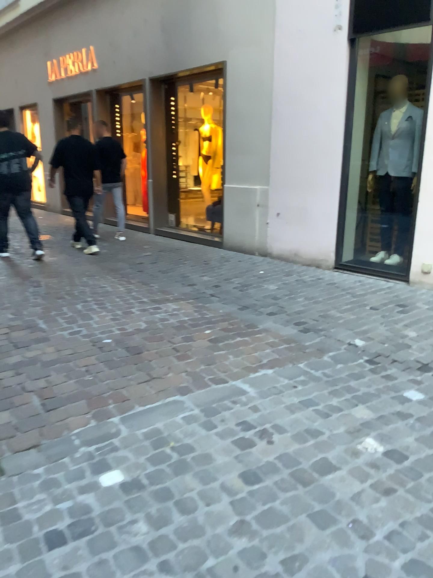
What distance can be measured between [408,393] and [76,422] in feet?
5.61

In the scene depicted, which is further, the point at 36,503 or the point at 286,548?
the point at 36,503

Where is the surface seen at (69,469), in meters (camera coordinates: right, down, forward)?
(-0.58, 0.74, 1.90)

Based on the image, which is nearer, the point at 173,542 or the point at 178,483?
the point at 173,542

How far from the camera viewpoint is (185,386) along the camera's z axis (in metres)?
2.58

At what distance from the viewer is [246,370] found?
279 centimetres

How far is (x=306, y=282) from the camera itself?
4793mm

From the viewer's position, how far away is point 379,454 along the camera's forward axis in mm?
2008

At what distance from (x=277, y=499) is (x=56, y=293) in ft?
10.4

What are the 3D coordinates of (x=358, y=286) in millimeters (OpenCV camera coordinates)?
(1390, 40, 4637)

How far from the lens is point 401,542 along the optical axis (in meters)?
1.54

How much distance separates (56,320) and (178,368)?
4.21 ft

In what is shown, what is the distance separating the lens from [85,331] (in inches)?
132

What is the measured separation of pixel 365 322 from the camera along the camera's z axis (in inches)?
143

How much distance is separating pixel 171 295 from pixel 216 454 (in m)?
2.41

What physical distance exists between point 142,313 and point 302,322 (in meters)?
1.25

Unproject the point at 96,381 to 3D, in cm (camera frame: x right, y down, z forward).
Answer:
(-65, 54, 262)

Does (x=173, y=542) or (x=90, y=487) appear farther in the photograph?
(x=90, y=487)

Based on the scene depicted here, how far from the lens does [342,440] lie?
6.90 ft

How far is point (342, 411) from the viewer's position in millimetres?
2350

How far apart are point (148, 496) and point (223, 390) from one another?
86 cm
